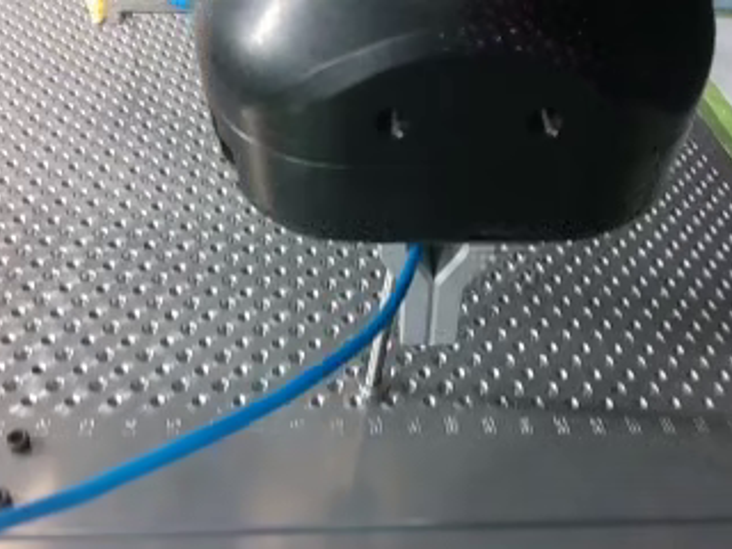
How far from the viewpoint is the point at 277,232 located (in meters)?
0.463

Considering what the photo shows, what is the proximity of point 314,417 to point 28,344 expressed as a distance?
0.155 meters

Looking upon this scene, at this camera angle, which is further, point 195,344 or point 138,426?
point 195,344

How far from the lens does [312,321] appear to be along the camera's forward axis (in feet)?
1.333

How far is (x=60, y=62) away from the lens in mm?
590

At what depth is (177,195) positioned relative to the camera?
47.7 centimetres

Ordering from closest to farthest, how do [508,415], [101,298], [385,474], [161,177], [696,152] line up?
1. [385,474]
2. [508,415]
3. [101,298]
4. [161,177]
5. [696,152]

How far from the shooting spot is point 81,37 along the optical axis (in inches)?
24.68

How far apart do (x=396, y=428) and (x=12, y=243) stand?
10.10 inches

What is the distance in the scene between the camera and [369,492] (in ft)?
1.058

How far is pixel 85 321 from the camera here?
0.382 meters

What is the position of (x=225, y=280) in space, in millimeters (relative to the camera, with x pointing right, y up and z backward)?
(-85, -4, -421)

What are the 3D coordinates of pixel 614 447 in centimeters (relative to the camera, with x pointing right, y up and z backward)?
(12.9, -9.0, -35.9)

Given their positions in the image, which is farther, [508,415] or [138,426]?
[508,415]

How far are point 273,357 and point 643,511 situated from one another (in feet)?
0.663

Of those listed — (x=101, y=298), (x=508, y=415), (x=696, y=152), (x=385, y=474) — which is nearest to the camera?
(x=385, y=474)

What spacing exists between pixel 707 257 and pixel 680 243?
0.021 metres

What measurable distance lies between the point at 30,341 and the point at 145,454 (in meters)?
0.097

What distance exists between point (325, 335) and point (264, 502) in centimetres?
10.9

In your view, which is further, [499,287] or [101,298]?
[499,287]

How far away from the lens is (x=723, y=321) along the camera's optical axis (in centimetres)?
44.2

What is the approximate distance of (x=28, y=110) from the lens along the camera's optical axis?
53.1cm

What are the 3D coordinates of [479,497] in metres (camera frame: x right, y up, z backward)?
(0.054, -0.106, -0.327)
